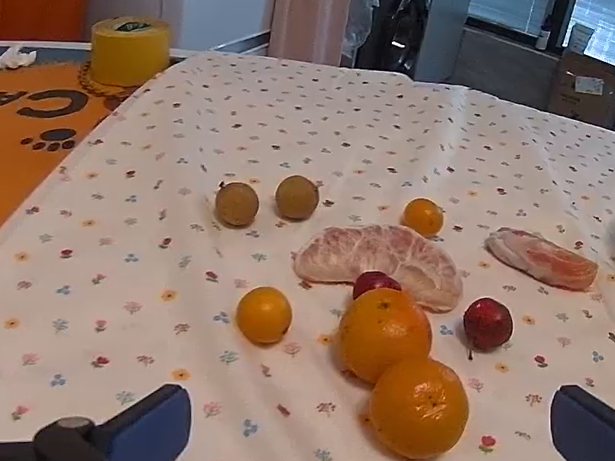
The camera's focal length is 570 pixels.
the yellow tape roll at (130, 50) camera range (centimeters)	46
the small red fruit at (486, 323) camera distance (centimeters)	27
